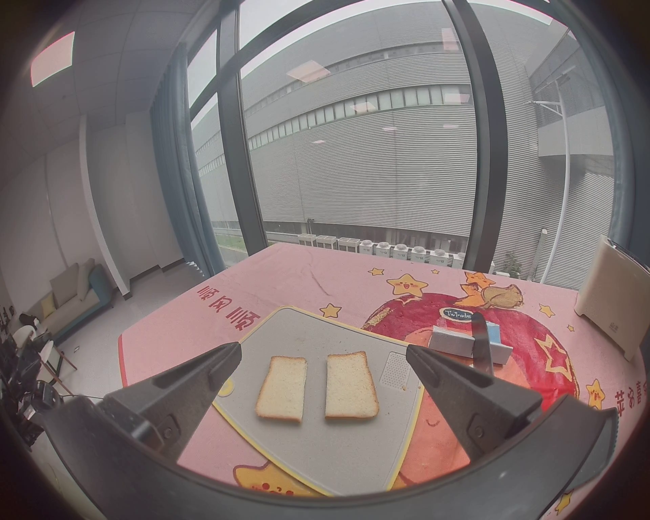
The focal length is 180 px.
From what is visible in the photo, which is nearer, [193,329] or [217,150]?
[193,329]

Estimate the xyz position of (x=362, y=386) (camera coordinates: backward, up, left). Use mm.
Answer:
(-168, -139, -42)

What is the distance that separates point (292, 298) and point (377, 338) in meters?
0.187

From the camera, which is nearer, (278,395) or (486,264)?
(278,395)

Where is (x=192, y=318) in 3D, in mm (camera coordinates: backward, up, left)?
(-310, -122, 280)

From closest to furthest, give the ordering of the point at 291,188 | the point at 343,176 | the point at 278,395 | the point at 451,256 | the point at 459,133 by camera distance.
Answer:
1. the point at 278,395
2. the point at 459,133
3. the point at 451,256
4. the point at 343,176
5. the point at 291,188

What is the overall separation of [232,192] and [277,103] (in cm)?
67.0

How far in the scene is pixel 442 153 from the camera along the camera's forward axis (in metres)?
0.540

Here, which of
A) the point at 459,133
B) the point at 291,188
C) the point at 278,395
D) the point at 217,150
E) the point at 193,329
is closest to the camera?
the point at 278,395

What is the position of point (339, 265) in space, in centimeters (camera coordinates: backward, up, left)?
(-45.6, -1.4, -3.9)

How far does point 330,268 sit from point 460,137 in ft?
2.273

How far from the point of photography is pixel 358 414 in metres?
0.142

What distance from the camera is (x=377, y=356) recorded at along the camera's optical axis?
21.1cm

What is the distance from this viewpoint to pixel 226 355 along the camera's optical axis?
0.081 meters

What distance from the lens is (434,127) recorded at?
1.672 feet

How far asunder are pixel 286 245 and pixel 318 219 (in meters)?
0.426

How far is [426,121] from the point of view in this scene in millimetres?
514

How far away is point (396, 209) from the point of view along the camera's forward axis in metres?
0.751

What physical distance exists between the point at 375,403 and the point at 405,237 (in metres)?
0.757

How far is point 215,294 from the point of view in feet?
1.278

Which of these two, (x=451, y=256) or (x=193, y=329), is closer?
(x=193, y=329)

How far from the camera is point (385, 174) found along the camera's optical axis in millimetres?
706

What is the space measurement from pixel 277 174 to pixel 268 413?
1.169 m
